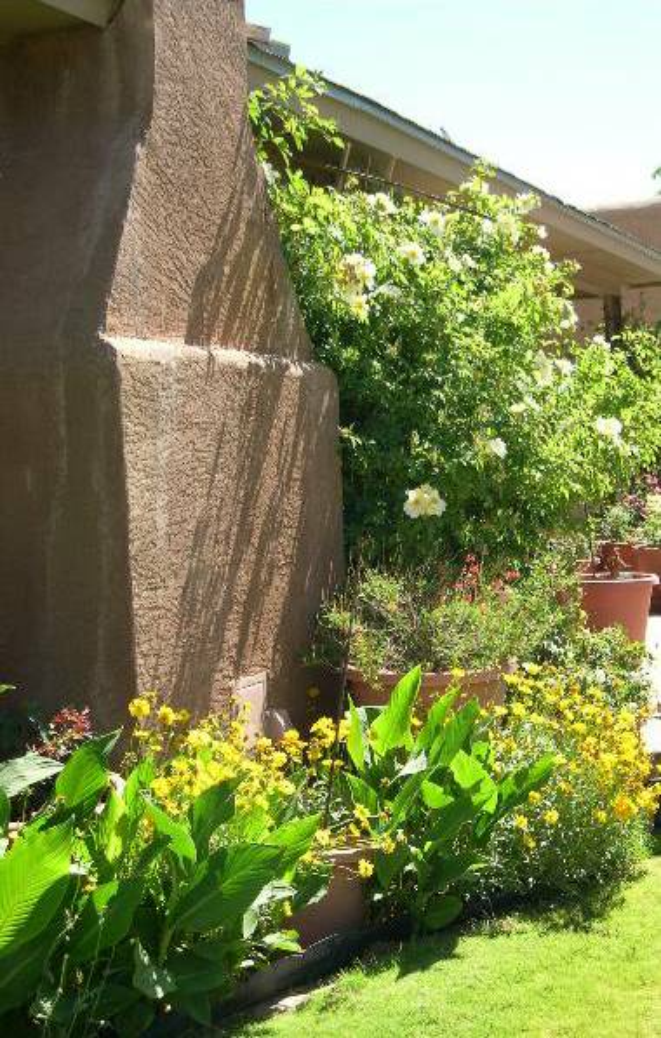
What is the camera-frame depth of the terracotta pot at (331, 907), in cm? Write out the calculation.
Edges: (367, 846), (306, 948)
Physical size parallel to the image plane ≈ 39.4 cm
Size in pixels = √((367 - 306)² + (948 - 846)²) = 119 px
Focal length ≈ 1370 px
Depth = focal length × physical size / size in pixels = 1370 × 39.4 / 119 = 453.6 cm
